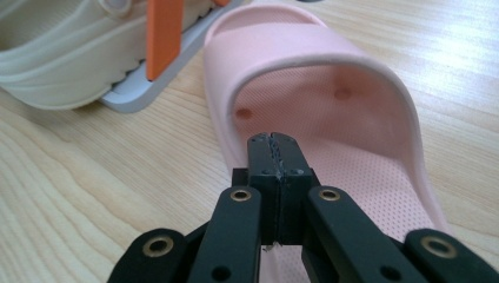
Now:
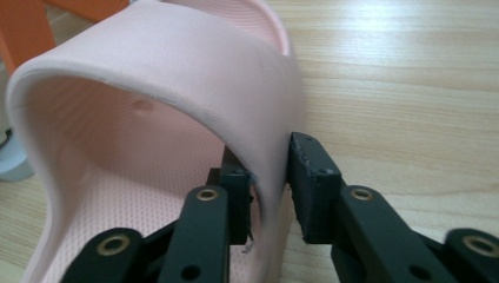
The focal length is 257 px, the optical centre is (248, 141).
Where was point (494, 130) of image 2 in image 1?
out of view
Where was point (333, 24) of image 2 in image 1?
[427, 54]
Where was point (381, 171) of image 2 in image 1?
[436, 198]
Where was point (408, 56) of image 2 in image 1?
[496, 103]
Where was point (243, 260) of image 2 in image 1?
hidden
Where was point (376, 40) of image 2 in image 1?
[466, 80]
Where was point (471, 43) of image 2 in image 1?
out of view
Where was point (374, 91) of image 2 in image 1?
[450, 127]
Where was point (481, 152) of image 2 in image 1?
out of view
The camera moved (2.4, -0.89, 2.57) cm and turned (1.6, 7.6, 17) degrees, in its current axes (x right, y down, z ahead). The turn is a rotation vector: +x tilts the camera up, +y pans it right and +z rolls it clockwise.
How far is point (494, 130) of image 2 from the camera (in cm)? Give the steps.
Match in image 1: out of view, so can't triangulate
Depth ≈ 12.9 cm
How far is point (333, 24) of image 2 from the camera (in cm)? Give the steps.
Match in image 1: (427, 54)
Lens distortion: small
Without the rotation = (427, 54) rotated by (-1.6, -7.6, -17) degrees = (351, 28)
Parallax in x = 351 - 333 = 18 px
Pixels from centre = 351 - 248 = 103 px
Depth = (focal length · move right - pixels from centre · move ahead) / parallax = (257 · 2.4 - 103 · 2.57) / 18 = (616.8 - 264.71) / 18 = 352.09 / 18 = 19.6 cm
